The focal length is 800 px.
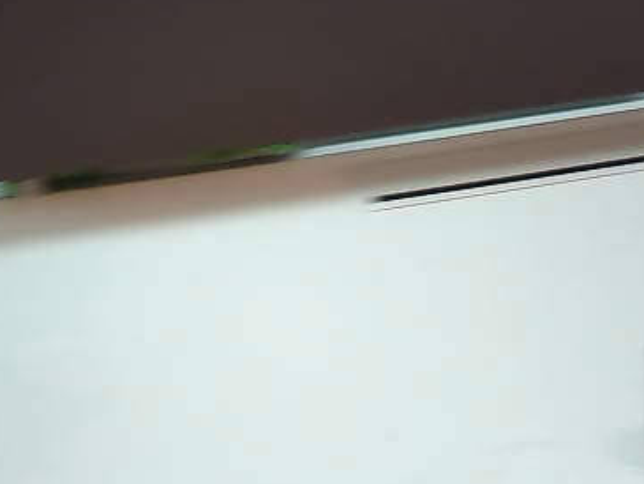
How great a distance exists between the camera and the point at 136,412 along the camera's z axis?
475 mm

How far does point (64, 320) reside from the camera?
22.97 inches

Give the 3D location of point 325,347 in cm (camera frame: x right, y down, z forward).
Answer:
(0.2, 7.0, 52.6)

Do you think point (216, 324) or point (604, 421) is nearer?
point (604, 421)

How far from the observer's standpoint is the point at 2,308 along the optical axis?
60.8 centimetres

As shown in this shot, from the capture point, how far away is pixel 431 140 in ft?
2.833

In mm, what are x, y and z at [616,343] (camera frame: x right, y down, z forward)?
(184, 64, 507)

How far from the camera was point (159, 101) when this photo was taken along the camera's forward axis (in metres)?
0.773

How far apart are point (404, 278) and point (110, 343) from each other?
221 mm

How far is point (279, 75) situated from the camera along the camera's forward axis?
0.782 metres

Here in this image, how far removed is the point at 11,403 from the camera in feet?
1.622

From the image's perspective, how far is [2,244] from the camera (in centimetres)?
71.2

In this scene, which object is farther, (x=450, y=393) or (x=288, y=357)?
(x=288, y=357)

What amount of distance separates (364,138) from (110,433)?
1.545ft

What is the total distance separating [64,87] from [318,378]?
0.417m

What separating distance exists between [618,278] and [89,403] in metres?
0.373

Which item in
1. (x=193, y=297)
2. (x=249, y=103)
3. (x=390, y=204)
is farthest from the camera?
(x=249, y=103)

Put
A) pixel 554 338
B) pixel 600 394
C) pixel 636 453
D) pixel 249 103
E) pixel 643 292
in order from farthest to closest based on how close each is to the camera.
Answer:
pixel 249 103 → pixel 643 292 → pixel 554 338 → pixel 600 394 → pixel 636 453

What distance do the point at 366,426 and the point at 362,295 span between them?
15.1 cm

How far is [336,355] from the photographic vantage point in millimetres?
514

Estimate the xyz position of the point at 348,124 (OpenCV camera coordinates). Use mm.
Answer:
(26, -118, 821)

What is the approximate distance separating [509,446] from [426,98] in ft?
1.541

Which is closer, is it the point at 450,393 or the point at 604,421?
the point at 604,421
